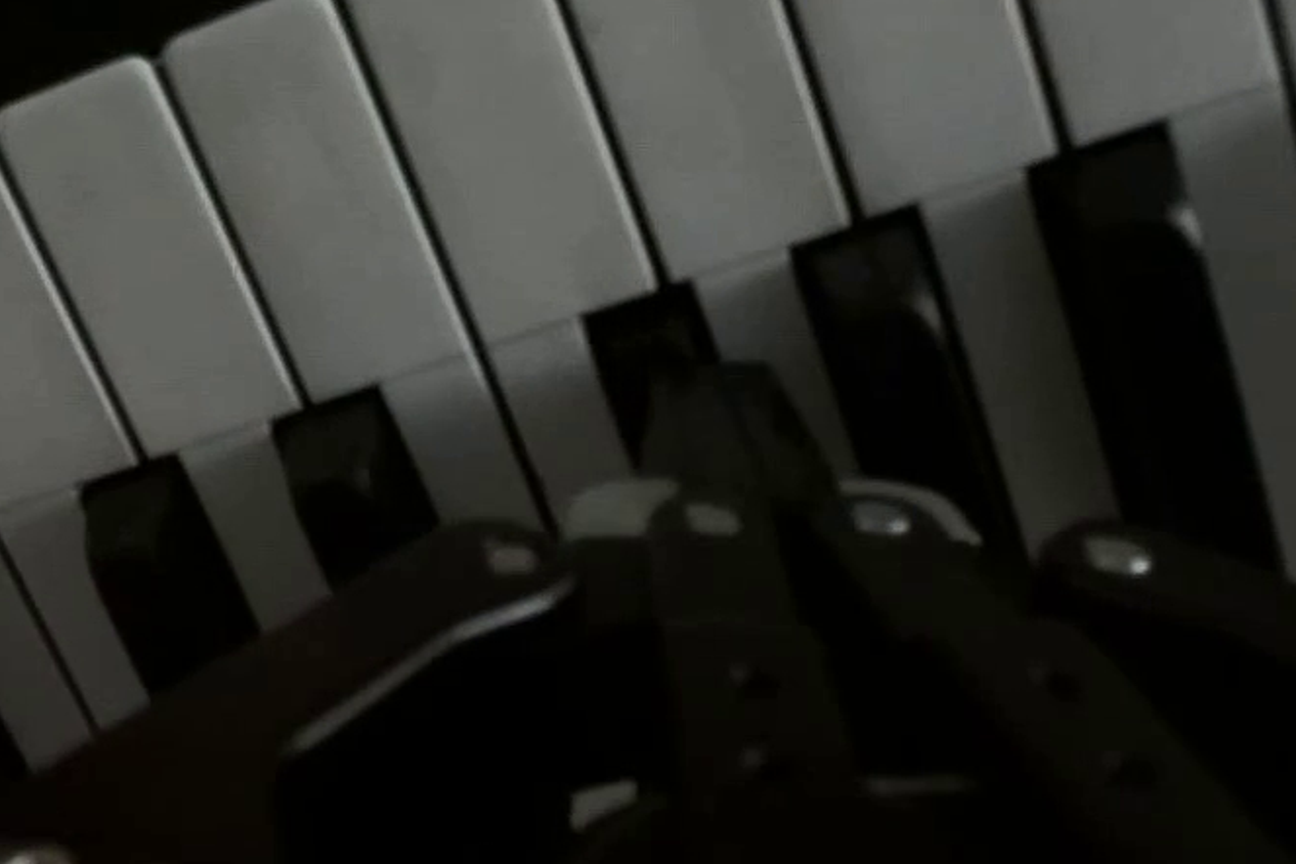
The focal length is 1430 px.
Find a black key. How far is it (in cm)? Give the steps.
Pixel: (648, 337)
Edge pixels: (602, 390), (716, 349)
Apparent size = sqrt((716 - 602)**2 + (390 - 349)**2) = 121 px
Actual size ~ 1.5 cm
Depth = focal length * actual size / apparent size = 1430 * 1.5 / 121 = 17.7 cm
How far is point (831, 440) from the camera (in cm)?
17.2
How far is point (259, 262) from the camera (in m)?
0.18
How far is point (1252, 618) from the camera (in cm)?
11.1
